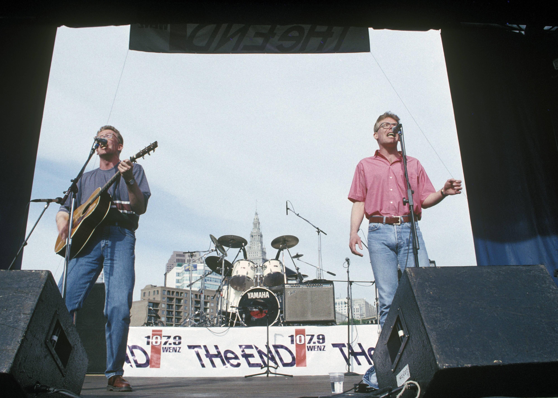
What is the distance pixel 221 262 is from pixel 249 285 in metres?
0.99

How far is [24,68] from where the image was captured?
11.5ft

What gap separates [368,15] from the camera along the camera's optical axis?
3555mm

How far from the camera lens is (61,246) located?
2941mm

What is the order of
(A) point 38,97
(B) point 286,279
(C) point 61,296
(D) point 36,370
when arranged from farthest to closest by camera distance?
(B) point 286,279 → (A) point 38,97 → (C) point 61,296 → (D) point 36,370

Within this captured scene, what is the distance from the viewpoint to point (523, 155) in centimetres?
354

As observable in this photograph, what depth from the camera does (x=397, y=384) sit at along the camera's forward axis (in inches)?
69.9

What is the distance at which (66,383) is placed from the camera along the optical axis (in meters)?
1.77

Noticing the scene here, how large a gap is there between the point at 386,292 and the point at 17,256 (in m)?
2.35

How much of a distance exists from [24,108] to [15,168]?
0.54 meters

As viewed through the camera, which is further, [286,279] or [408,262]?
[286,279]

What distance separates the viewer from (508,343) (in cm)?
133

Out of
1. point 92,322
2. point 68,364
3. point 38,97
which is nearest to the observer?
point 68,364

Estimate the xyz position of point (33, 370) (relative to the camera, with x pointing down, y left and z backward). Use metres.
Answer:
(0.60, 0.85, -1.42)

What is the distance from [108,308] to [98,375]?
264cm

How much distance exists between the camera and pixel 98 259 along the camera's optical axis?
2.81 m

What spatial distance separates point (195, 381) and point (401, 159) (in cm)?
290

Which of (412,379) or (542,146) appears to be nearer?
(412,379)

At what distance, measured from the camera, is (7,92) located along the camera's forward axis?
3.37 meters

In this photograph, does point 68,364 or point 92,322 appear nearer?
point 68,364

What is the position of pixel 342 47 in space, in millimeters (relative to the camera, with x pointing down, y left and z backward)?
(-1460, -613, -3945)

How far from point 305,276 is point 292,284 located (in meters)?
2.46

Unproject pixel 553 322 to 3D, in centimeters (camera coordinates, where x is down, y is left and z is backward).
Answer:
(42, -94, -140)
